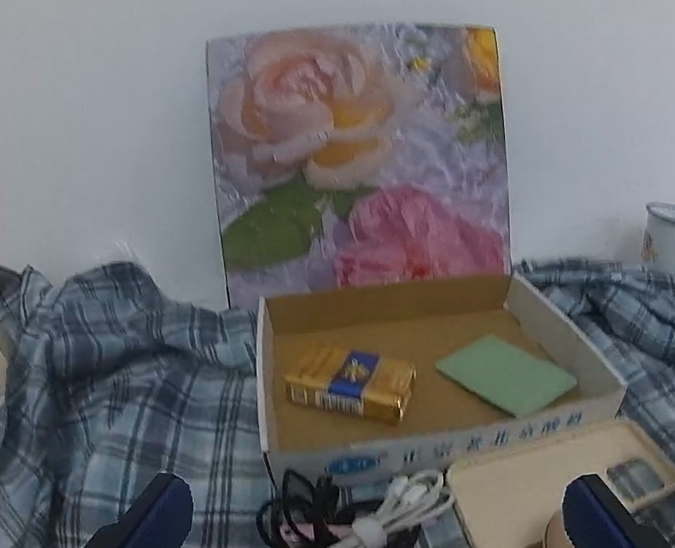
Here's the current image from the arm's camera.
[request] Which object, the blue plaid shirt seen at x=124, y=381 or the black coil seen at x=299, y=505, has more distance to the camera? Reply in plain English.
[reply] In terms of distance to the camera, between the blue plaid shirt seen at x=124, y=381 and the black coil seen at x=299, y=505 the larger belongs to the blue plaid shirt.
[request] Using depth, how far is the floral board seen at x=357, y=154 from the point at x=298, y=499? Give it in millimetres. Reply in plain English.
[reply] The floral board seen at x=357, y=154 and the point at x=298, y=499 are 319 millimetres apart.
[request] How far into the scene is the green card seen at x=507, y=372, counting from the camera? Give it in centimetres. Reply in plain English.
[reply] Looking through the camera, the green card seen at x=507, y=372 is about 32.0 centimetres away.
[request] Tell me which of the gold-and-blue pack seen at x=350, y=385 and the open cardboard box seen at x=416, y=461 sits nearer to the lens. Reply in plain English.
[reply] For the gold-and-blue pack seen at x=350, y=385 versus the open cardboard box seen at x=416, y=461, closer to the camera is the open cardboard box.
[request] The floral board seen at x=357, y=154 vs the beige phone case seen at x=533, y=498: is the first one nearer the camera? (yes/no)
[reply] No
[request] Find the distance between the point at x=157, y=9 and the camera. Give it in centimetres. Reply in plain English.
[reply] The point at x=157, y=9 has a depth from the camera of 38.5 centimetres.
